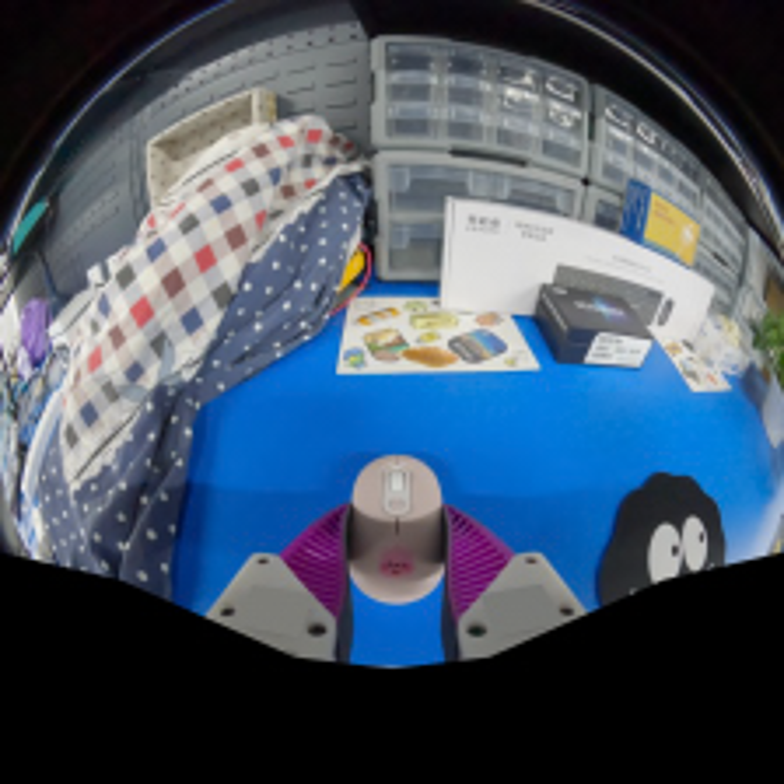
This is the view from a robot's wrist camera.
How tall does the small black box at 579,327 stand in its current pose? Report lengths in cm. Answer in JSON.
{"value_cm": 5.5}
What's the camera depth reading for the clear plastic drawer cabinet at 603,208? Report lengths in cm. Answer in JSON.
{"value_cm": 29.5}
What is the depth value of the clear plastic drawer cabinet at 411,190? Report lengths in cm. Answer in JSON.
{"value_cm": 32.3}
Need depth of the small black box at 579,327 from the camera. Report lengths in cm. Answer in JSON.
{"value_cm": 27.7}
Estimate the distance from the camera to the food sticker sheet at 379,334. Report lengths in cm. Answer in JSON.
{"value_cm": 34.6}
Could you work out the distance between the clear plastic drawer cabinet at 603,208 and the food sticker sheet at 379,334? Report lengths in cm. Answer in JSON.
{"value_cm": 37.8}
